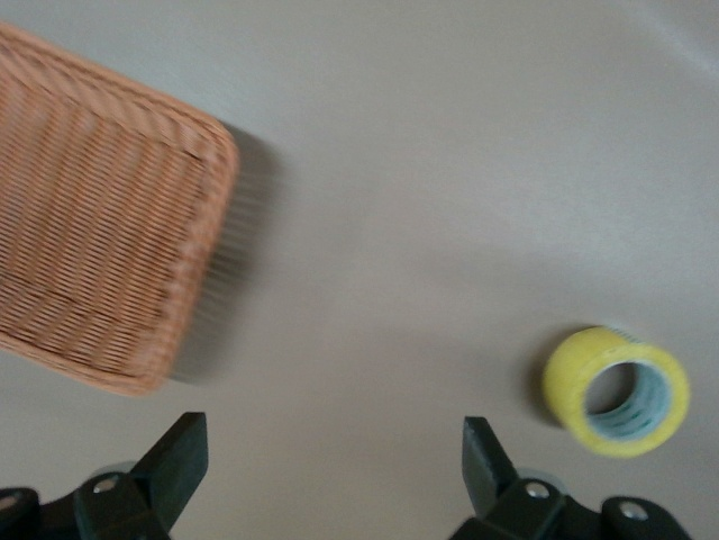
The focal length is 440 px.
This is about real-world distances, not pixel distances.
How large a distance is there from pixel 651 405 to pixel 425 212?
0.27 meters

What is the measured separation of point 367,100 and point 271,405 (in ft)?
1.00

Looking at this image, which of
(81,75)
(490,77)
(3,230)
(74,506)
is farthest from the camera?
(3,230)

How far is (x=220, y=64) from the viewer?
1.232ft

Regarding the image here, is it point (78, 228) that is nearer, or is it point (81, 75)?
point (81, 75)

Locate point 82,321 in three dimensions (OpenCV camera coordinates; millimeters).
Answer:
(-262, 43, 403)

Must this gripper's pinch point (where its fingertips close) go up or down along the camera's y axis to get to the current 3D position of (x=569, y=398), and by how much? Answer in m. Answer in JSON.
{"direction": "down", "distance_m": 0.048}

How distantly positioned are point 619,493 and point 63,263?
0.60 meters

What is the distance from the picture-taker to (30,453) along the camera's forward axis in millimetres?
447

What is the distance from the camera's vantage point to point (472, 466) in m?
0.14

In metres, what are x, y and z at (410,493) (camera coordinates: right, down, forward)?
(0.050, 0.228, 0.452)

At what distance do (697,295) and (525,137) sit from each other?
0.23m

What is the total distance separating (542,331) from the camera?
16.50 inches

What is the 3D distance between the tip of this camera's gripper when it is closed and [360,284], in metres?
0.25

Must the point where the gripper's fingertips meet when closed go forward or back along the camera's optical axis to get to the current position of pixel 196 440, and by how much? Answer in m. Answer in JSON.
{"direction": "back", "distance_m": 0.021}

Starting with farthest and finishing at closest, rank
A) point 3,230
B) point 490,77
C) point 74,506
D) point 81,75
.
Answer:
point 3,230 → point 490,77 → point 81,75 → point 74,506

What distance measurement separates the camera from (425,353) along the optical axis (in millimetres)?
424

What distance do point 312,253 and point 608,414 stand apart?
32.8cm

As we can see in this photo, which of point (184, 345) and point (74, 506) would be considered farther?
point (184, 345)

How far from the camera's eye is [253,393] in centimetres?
43.2

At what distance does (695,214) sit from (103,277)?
21.76 inches

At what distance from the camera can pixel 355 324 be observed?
41.9 cm

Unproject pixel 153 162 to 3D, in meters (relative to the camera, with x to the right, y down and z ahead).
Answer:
(-0.187, -0.100, 0.386)

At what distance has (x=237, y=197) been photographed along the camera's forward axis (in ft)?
1.30

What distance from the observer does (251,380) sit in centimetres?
42.9

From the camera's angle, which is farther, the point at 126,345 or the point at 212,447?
the point at 212,447

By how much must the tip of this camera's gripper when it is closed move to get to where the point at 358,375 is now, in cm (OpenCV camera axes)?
(0.6, 3.6, 26.4)
